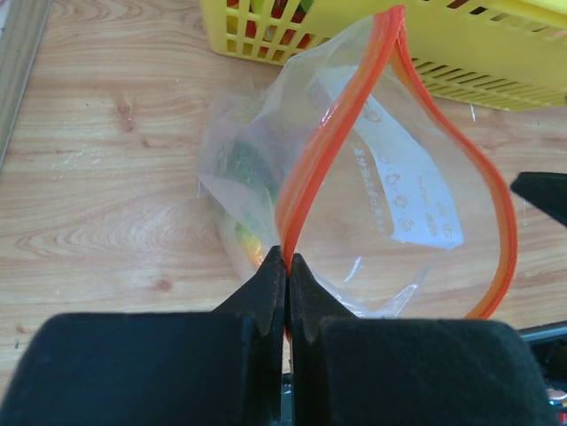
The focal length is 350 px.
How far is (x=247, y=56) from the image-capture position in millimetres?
335

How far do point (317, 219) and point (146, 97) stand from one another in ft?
0.705

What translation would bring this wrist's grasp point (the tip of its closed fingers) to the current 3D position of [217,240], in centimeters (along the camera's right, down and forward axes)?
(-7.4, 0.6, 21.2)

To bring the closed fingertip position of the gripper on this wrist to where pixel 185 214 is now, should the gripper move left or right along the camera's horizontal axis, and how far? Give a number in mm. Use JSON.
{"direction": "left", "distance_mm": 104}

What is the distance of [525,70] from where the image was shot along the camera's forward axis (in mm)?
280

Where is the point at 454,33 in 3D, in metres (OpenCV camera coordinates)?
(0.110, -0.122, 0.229)

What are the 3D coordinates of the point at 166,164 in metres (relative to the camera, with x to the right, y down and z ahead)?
(-0.122, -0.051, 0.343)

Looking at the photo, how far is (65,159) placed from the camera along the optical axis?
32.0cm

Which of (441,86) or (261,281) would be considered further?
(441,86)

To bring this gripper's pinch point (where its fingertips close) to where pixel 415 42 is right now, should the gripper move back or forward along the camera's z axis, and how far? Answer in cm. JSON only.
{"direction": "forward", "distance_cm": 10.2}

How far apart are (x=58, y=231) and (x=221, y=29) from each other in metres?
0.236

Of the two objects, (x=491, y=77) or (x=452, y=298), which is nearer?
(x=491, y=77)

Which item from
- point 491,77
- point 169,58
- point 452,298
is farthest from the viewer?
point 452,298

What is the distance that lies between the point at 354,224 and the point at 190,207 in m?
0.183

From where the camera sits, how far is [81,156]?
0.323 metres

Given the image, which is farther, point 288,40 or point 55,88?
point 55,88

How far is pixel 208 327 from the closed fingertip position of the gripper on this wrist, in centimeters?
11.6

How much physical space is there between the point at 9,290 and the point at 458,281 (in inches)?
19.44

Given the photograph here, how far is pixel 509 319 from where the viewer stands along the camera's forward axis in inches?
18.51

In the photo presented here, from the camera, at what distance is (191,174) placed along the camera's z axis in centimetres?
35.0

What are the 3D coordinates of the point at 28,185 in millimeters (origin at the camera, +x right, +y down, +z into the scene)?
(-239, -28, 314)

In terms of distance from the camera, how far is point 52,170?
1.044ft

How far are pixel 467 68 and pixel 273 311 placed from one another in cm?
30.0

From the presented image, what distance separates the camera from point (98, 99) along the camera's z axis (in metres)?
0.324

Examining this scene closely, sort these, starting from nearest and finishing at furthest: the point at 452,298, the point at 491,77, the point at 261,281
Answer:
the point at 261,281
the point at 491,77
the point at 452,298

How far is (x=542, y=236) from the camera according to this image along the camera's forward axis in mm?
475

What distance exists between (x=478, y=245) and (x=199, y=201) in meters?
0.355
